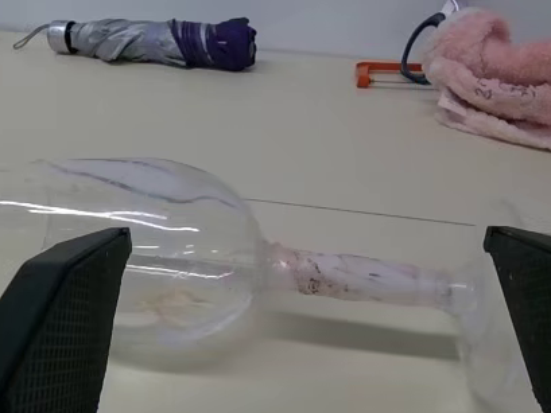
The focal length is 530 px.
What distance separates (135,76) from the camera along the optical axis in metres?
0.54

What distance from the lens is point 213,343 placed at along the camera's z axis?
0.20 m

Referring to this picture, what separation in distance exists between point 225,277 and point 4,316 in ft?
0.48

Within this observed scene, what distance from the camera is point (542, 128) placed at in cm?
42.8

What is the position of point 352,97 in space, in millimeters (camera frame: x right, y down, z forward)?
(75, -107, 521)

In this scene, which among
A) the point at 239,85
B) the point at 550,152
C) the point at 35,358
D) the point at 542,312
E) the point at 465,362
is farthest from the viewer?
the point at 239,85

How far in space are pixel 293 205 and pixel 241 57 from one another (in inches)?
11.50

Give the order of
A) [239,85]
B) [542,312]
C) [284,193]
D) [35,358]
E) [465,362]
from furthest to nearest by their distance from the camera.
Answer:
[239,85] > [284,193] > [465,362] > [542,312] > [35,358]

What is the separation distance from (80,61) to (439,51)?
1.244ft

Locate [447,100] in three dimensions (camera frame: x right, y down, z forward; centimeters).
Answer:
(14.7, -9.1, 45.7)

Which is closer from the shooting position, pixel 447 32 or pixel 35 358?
pixel 35 358

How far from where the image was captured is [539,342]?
87mm

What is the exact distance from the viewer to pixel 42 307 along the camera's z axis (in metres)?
0.07

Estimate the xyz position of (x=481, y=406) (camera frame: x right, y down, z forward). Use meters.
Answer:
(0.071, 0.069, 0.186)

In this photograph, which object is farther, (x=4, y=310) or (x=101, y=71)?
(x=101, y=71)

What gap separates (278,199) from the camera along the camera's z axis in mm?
320

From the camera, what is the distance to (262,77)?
563mm

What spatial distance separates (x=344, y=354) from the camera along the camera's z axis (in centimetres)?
20.4

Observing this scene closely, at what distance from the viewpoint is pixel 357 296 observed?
8.12 inches

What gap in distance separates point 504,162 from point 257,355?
0.28 metres

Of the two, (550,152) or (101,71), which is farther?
(101,71)

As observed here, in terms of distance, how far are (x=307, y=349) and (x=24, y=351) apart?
156 millimetres
